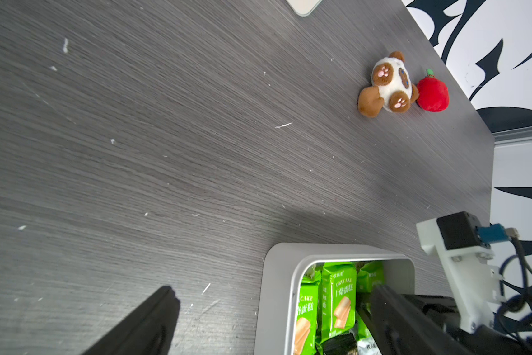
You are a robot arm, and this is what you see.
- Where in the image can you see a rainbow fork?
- I can't find the rainbow fork in this picture.
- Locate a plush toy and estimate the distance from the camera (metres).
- [388, 86], 0.299m
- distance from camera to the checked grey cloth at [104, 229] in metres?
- This photo doesn't show any checked grey cloth.
